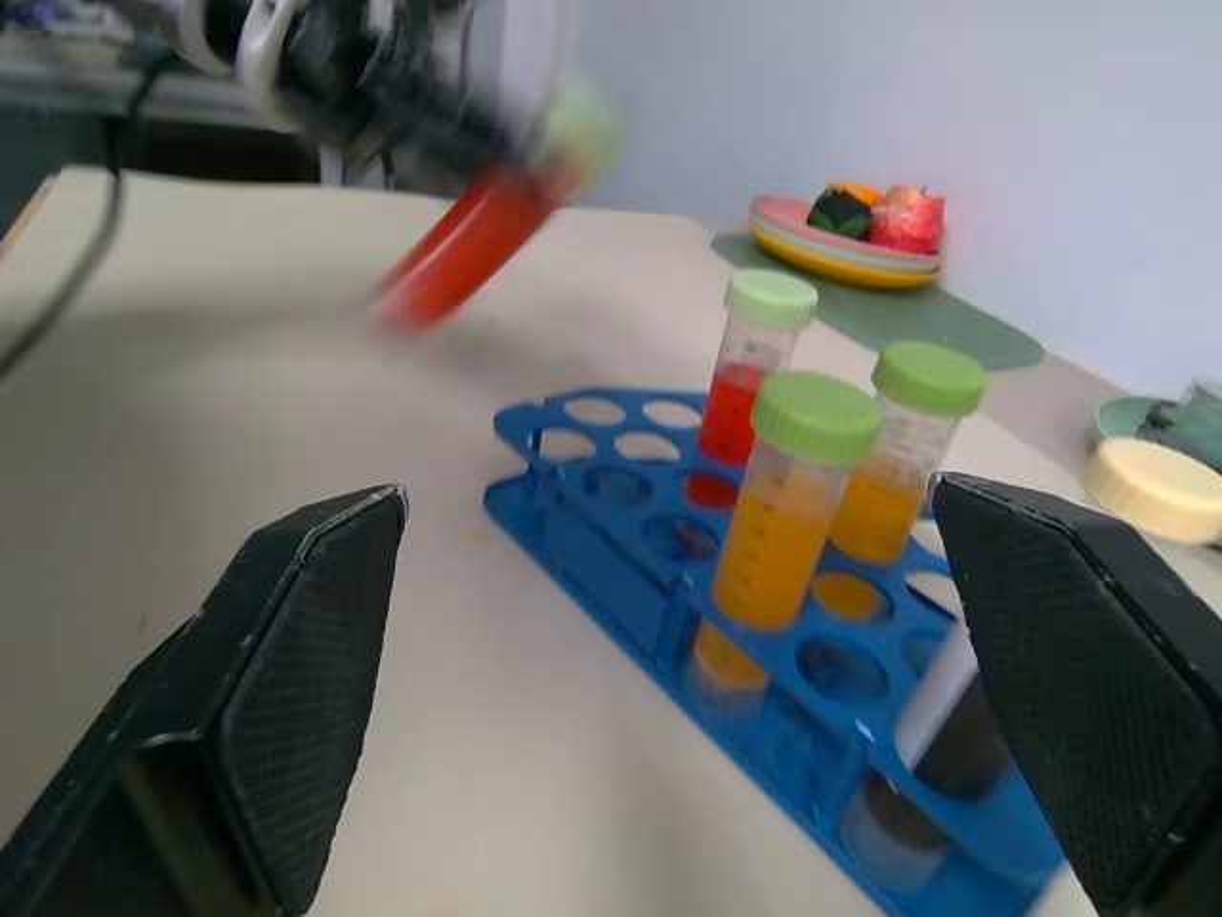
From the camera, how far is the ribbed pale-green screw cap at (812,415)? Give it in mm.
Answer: 198 mm
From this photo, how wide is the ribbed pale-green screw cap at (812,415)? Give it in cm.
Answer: 3.2 cm
